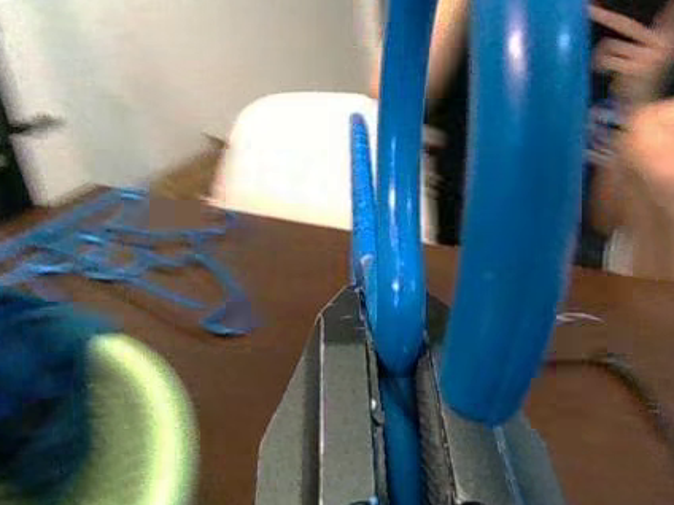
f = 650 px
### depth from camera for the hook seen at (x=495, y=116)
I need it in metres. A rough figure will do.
0.05 m.

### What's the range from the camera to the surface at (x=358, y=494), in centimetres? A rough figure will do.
7 cm.

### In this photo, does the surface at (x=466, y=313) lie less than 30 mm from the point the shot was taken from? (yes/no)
no

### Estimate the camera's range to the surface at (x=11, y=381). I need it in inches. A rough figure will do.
It's roughly 14 in from the lens.

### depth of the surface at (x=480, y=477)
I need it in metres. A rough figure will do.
0.07 m from the camera.

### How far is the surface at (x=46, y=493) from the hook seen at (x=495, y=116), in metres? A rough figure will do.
Approximately 0.40 m.

